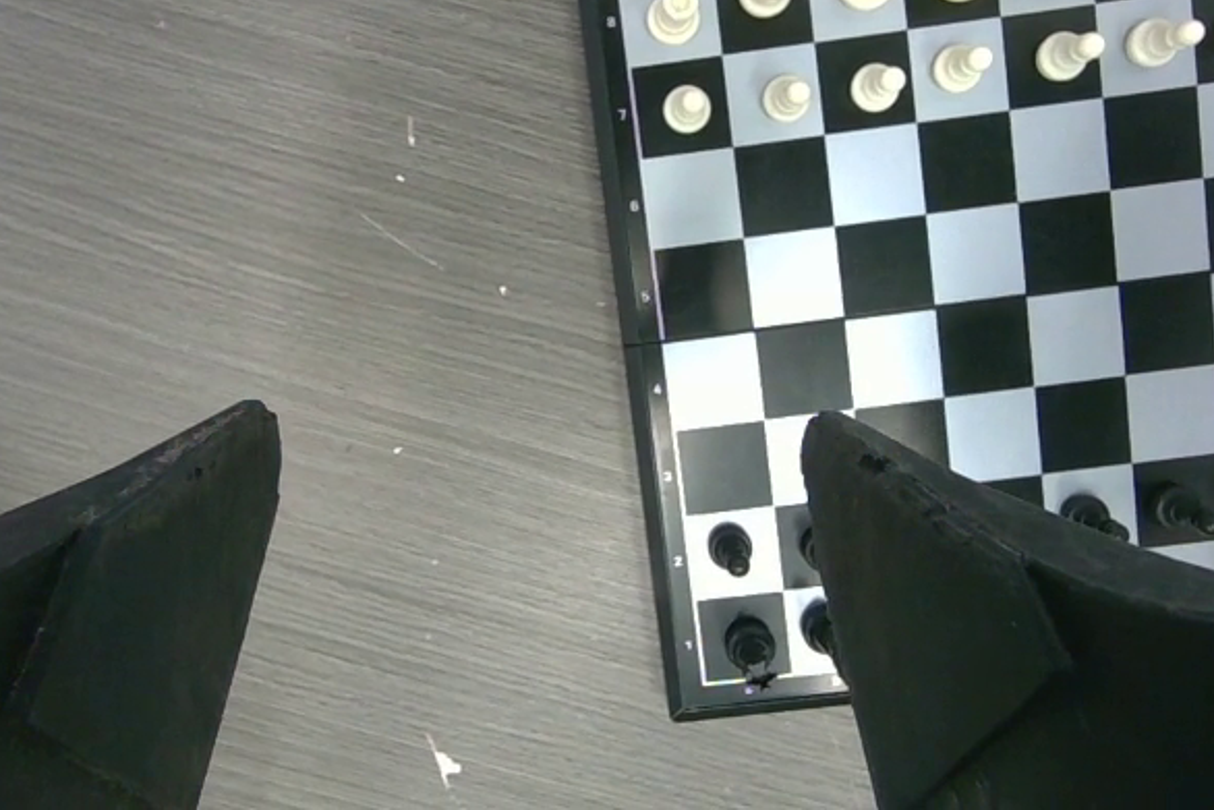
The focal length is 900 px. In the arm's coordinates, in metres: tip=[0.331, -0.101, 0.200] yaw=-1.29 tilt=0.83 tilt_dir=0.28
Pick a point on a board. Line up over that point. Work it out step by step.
Board: at (1080, 272)
Going straight down, the gripper lands at: (549, 343)
Offset right in the picture ≈ 0.183 m
Offset up in the picture ≈ 0.026 m
Picture right, in the arm's axes = (cos(yaw), sin(yaw)) = (cos(-1.29), sin(-1.29)) = (0.277, -0.961)
Picture up, in the arm's axes = (-sin(yaw), cos(yaw)) = (0.961, 0.277)
Move = offset right * picture right + offset up * picture up = 0.183 * (0.277, -0.961) + 0.026 * (0.961, 0.277) = (0.076, -0.169) m
Target = tip + move = (0.331, -0.101) + (0.076, -0.169) = (0.407, -0.270) m
Distance to move = sqrt(0.076^2 + (-0.169)^2) = 0.185 m
Lined up before the move (within 0.02 m)? 0.185 >= 0.02, so no
